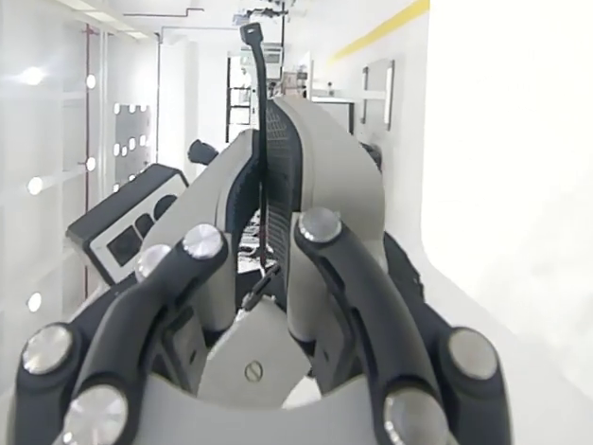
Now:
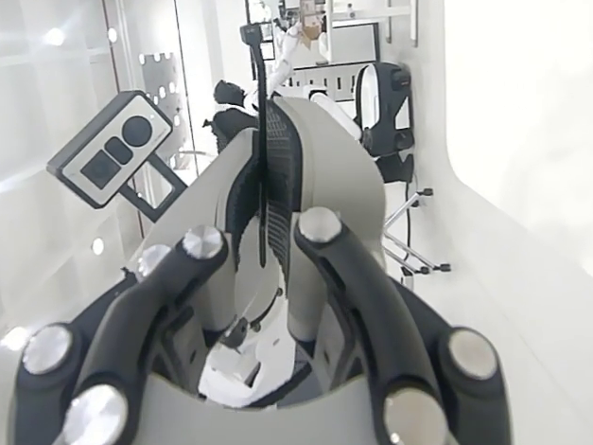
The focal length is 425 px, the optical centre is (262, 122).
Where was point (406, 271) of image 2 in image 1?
hidden
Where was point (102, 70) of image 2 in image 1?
[74, 114]
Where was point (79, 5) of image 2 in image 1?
[63, 48]
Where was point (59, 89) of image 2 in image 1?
[25, 128]
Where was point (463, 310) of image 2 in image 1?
hidden
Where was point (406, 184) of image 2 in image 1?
hidden
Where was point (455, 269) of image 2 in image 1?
hidden
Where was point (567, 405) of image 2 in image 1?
out of view
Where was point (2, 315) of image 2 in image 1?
out of view
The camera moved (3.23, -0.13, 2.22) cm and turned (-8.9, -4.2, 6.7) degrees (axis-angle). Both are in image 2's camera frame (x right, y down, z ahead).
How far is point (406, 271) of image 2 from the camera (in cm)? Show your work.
In image 1: hidden, so can't triangulate
Depth ≈ 298.8 cm
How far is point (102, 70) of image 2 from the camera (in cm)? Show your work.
In image 1: (74, 114)
Lens distortion: small
With the camera's turn undone = (74, 114) rotated by (8.9, 4.2, -6.7) degrees = (105, 69)
Disparity in x = 105 − 102 = 3 px, too small to triangulate
Depth ≈ 704.9 cm
